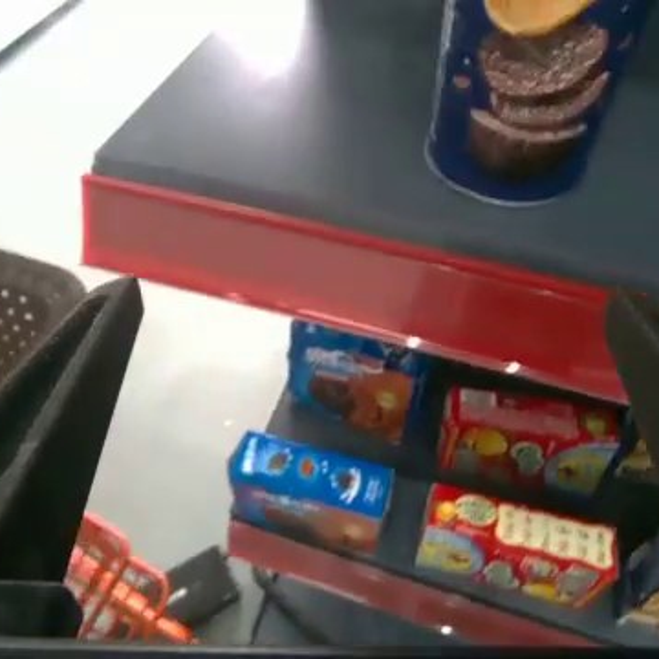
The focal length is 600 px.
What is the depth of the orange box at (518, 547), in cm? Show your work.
Actual size ≈ 15.1 cm
Opposite edges: (425, 524), (617, 573)
Size in pixels = √((617 − 425)² + (573 − 524)²) = 198 px
Depth = focal length × actual size / size in pixels = 600 × 15.1 / 198 = 45.8 cm
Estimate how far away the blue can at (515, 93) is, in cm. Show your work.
Actual size ≈ 6.1 cm
Opposite edges: (437, 83), (606, 105)
Size in pixels = √((606 − 437)² + (105 − 83)²) = 170 px
Depth = focal length × actual size / size in pixels = 600 × 6.1 / 170 = 21.5 cm
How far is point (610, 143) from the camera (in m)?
0.264
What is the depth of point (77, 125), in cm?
171.8
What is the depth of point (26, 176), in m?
1.603
